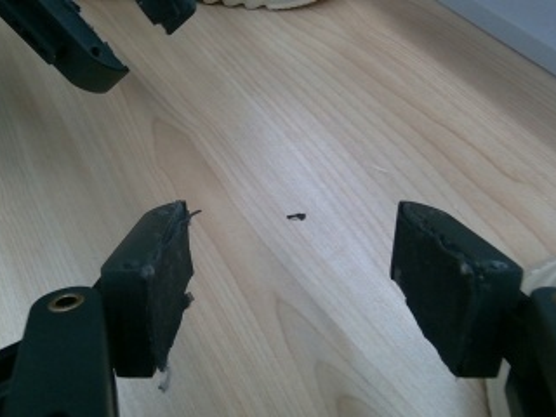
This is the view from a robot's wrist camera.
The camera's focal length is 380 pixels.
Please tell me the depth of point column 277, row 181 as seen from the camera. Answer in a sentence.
The distance between the lens and point column 277, row 181 is 0.195 metres.
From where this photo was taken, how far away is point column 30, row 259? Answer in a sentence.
The distance between the camera and point column 30, row 259 comes out to 0.186 metres.
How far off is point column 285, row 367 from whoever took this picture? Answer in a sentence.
The camera sees point column 285, row 367 at a depth of 0.157 metres.
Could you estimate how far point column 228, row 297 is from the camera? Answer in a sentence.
In this image, the depth of point column 228, row 297 is roughly 0.171 metres.
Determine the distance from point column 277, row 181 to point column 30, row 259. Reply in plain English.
Straight-line distance, point column 277, row 181 to point column 30, row 259: 0.132 metres.
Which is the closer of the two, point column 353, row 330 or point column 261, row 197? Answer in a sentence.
Of point column 353, row 330 and point column 261, row 197, the camera is closer to point column 353, row 330.
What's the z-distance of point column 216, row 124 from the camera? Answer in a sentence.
The distance from the camera to point column 216, row 124 is 0.214 metres.
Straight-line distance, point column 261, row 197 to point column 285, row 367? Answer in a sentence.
The Euclidean distance from point column 261, row 197 to point column 285, row 367 measures 0.081 metres.
